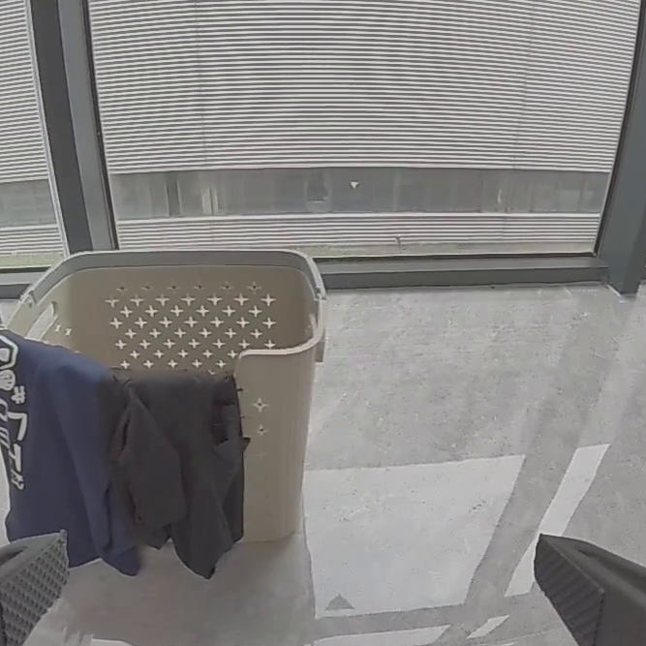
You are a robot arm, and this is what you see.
**The black garment seen at (173,451) doesn't move, so does the laundry basket seen at (219,312) have to travel farther from the camera or closer to the camera to get to it?**
Closer.

**Is it left or right that the laundry basket seen at (219,312) needs to move in order to be horizontally centred in the image?**
Right.

**The gripper's maximum opening is 0.2 meters. Is the black garment seen at (173,451) too wide to go between the fingers? (Y/N)**
N.

**Which way, up or down in the image, would the black garment seen at (173,451) have to slide to end up at the laundry basket seen at (219,312)?**
Up.

